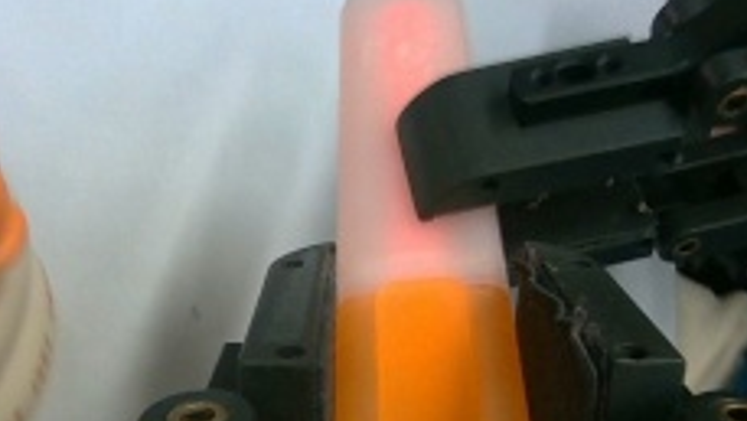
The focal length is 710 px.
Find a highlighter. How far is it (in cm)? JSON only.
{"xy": [432, 419], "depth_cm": 7.8}
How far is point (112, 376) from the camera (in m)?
0.201
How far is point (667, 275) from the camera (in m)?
0.257
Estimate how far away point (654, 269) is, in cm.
25.7
